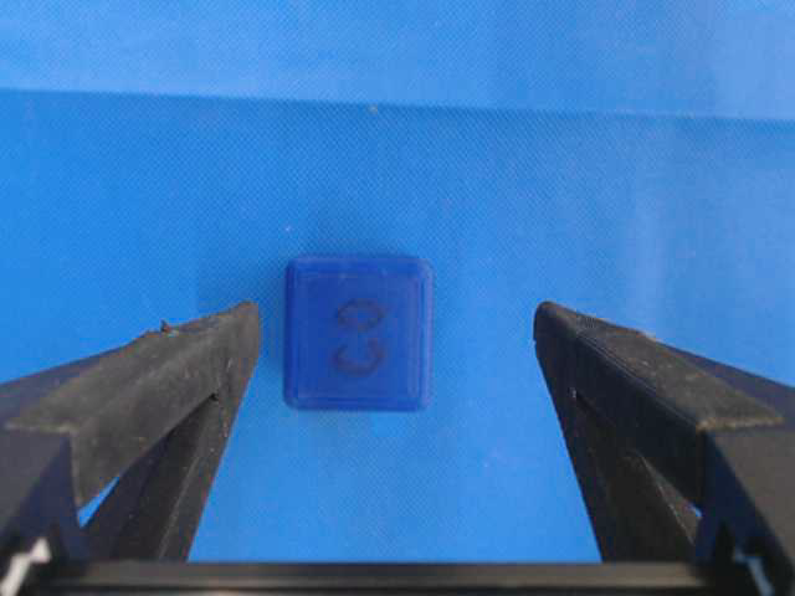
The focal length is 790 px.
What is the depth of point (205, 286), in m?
0.238
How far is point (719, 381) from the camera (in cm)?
10.9
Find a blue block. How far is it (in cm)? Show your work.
Position in the image: (358, 333)
Edge pixels: (357, 256), (357, 410)
Size in pixels = 410 − 256 = 154 px
Actual size ≈ 3.9 cm
Distance from the camera = focal length × actual size / size in pixels = 790 × 3.9 / 154 = 20.0 cm
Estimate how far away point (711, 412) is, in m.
0.097
